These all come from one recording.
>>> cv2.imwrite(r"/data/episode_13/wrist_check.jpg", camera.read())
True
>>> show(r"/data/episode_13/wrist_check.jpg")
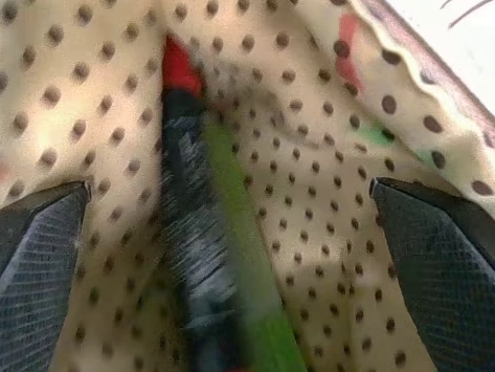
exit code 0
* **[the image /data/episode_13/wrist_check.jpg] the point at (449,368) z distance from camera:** 7.5 centimetres
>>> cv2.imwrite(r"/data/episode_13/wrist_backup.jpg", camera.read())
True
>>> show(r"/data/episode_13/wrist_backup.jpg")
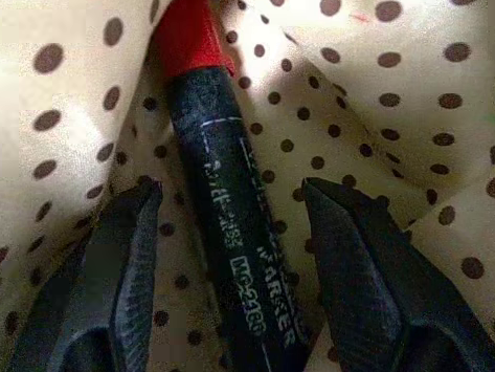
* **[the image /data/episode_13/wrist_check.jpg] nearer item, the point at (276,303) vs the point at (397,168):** The point at (397,168)
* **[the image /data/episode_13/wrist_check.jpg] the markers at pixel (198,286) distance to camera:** 11.1 centimetres
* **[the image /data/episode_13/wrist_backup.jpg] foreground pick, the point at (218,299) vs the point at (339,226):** The point at (339,226)
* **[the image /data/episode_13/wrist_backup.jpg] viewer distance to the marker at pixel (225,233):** 10.4 centimetres
